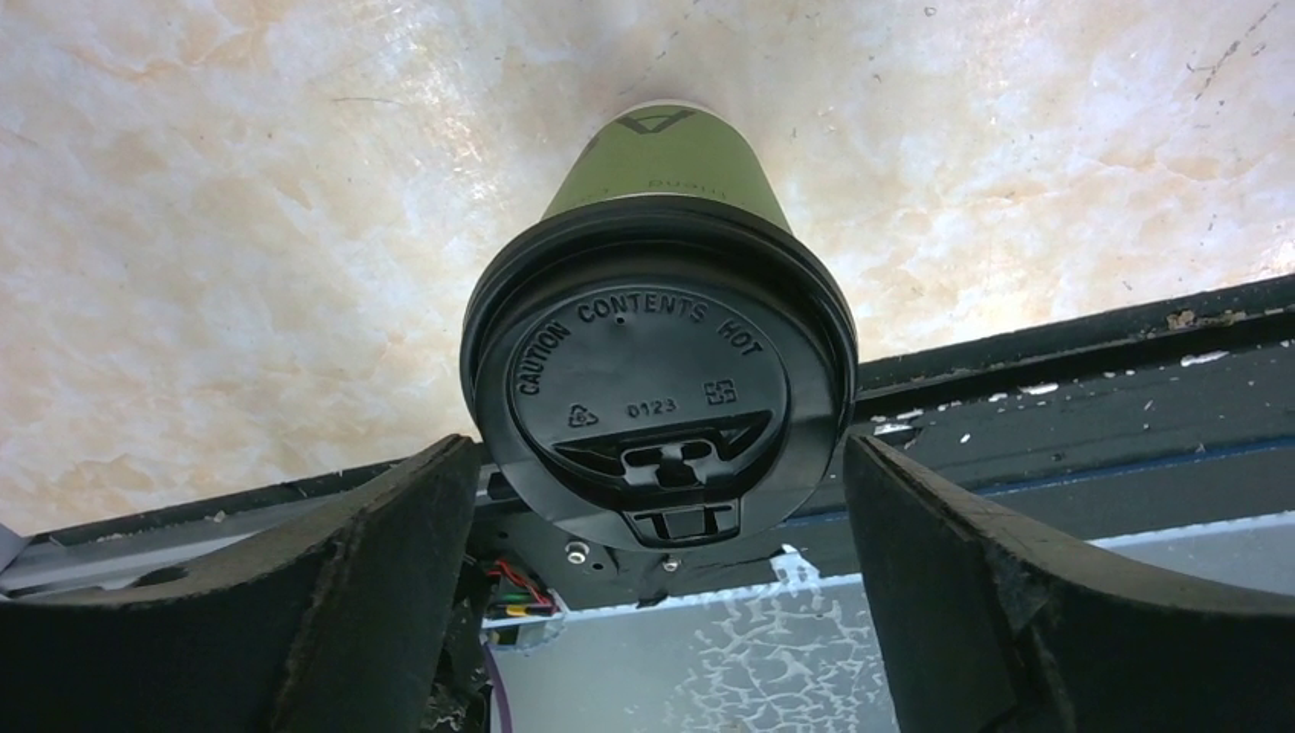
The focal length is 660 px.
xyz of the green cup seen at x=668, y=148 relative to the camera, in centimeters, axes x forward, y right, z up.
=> (16.6, 0.2, 5.5)
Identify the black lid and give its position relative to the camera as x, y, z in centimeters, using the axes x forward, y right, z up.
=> (12.7, 0.0, 0.7)
